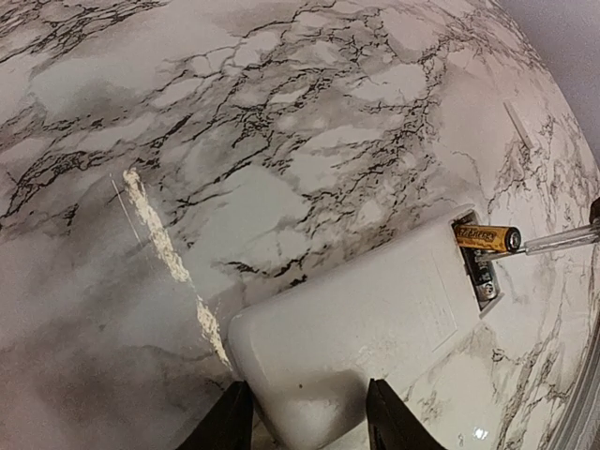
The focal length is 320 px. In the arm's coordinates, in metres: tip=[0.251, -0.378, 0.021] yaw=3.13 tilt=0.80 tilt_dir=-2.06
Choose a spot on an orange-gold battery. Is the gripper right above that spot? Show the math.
Orange-gold battery: pixel (502, 239)
Going straight down, the gripper lands at: (309, 396)
Error right in the picture ≈ 0.075 m
Error up in the picture ≈ 0.052 m
Picture right, in the arm's axes = (cos(yaw), sin(yaw)) = (cos(3.13), sin(3.13)) = (-1.000, 0.012)
Picture up, in the arm's axes = (-sin(yaw), cos(yaw)) = (-0.012, -1.000)
Move = error right * picture right + error up * picture up = 0.075 * (-1.000, 0.012) + 0.052 * (-0.012, -1.000) = (-0.076, -0.051) m
New position = tip + move = (0.251, -0.378) + (-0.076, -0.051) = (0.175, -0.429) m
Length of the move = sqrt((-0.076)^2 + (-0.051)^2) = 0.092 m
Lined up (within 0.02 m)? 0.092 >= 0.02, so no
